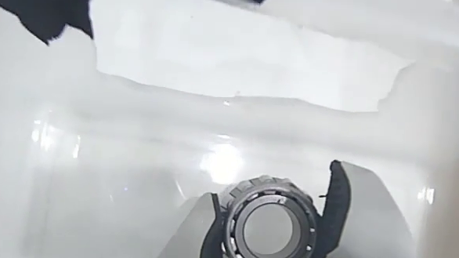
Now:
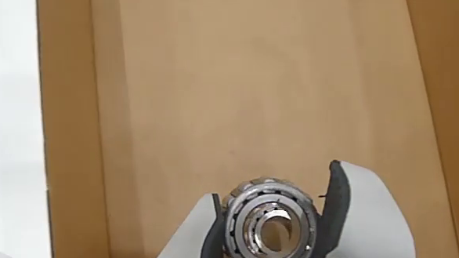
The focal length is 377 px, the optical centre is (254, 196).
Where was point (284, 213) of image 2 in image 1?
moved
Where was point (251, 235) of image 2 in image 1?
moved
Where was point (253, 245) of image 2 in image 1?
moved
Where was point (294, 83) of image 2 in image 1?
out of view
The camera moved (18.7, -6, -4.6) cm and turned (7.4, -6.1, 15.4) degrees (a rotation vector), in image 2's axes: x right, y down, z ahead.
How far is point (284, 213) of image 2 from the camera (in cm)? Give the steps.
In image 1: it moved, so can't triangulate
Depth ≈ 12.3 cm
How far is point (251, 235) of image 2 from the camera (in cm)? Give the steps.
In image 1: it moved, so can't triangulate
Depth ≈ 12.2 cm
